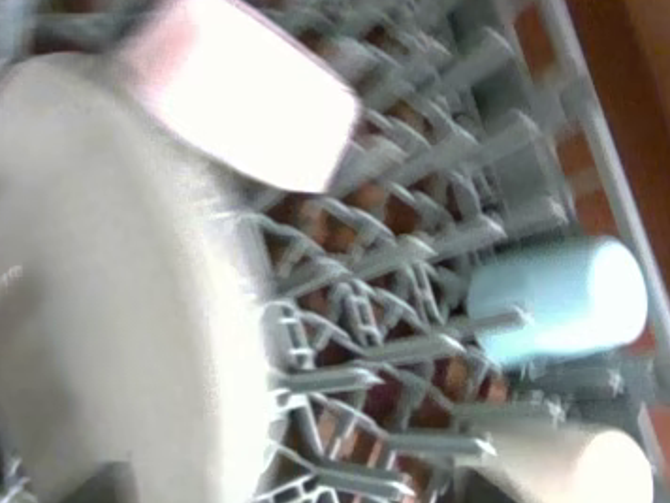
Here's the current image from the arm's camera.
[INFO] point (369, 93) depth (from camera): 43.0 cm
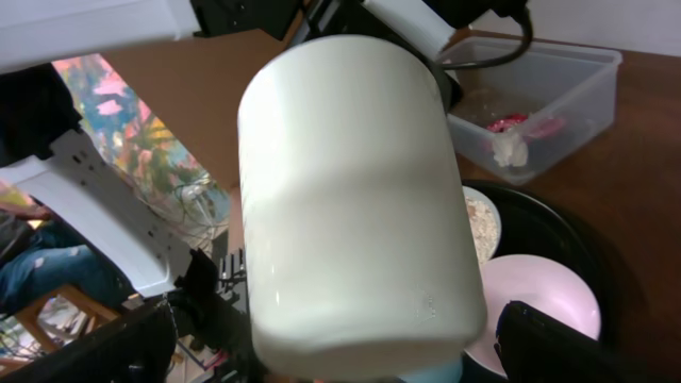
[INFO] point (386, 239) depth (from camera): 8.2 cm
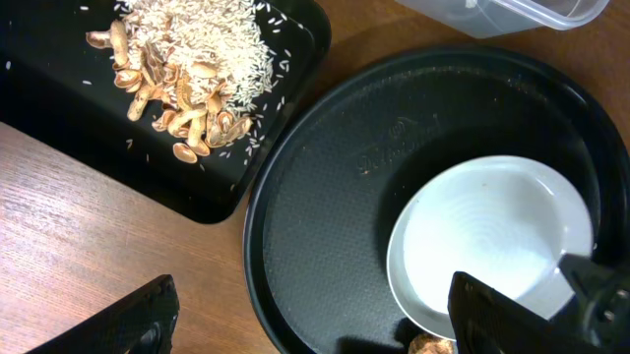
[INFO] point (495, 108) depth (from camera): 28.6 cm
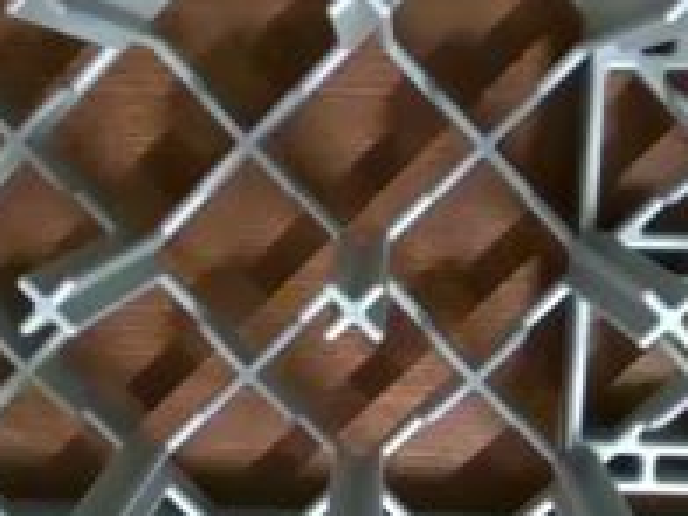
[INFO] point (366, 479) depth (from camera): 26.9 cm
